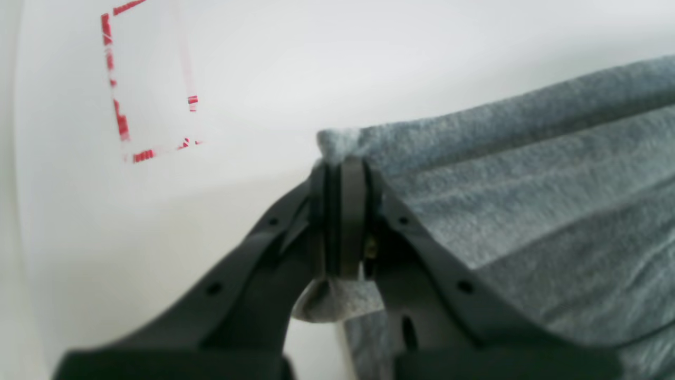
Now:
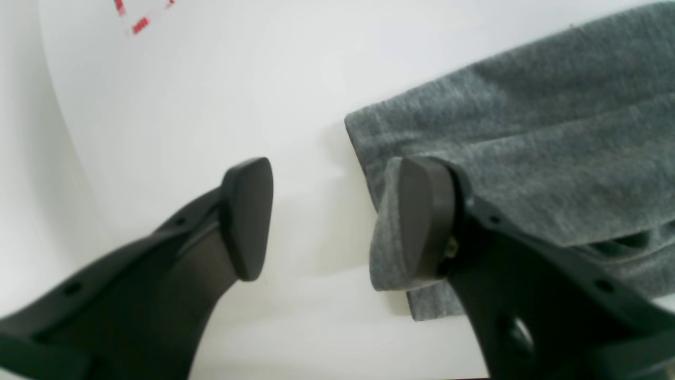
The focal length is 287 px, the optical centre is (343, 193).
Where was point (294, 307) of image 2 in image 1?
out of view
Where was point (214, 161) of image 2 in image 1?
hidden
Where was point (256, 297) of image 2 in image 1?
out of view
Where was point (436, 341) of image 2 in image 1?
out of view
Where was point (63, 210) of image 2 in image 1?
out of view
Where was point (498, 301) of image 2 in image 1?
on the gripper
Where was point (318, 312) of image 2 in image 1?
out of view
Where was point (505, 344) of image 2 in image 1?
on the gripper
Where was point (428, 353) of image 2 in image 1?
out of view
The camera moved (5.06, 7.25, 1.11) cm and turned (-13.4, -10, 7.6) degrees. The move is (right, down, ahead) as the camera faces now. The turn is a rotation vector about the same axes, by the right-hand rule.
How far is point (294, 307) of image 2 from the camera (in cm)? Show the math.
In image 1: out of view, so can't triangulate
Depth by eye ≈ 25.5 cm
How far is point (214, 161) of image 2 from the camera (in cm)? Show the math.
In image 1: hidden, so can't triangulate
Depth by eye ≈ 26.0 cm
